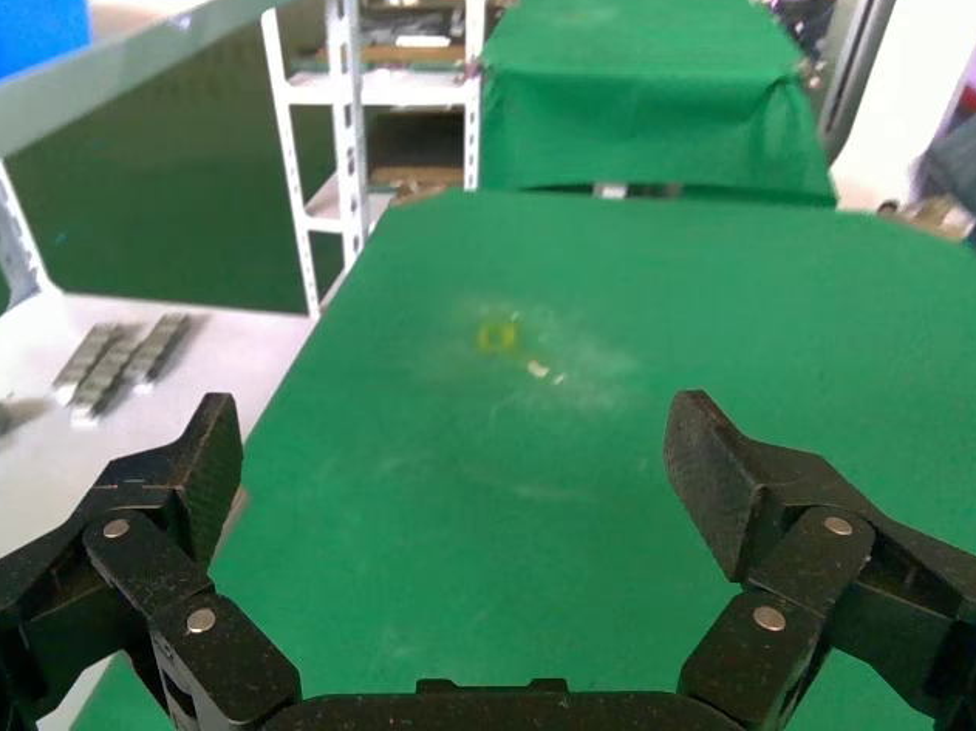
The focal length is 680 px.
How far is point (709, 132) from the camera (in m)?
1.235
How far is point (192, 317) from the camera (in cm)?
81.3
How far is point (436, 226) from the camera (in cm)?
74.0
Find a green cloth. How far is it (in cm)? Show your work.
Location: (645, 93)
Endpoints: (486, 83), (806, 99)
Apparent size = sqrt((806 - 486)^2 + (99 - 83)^2) = 320 px
True size ≈ 56.7 cm
Distance from the camera = focal length * true size / apparent size = 680 * 56.7 / 320 = 120.5 cm
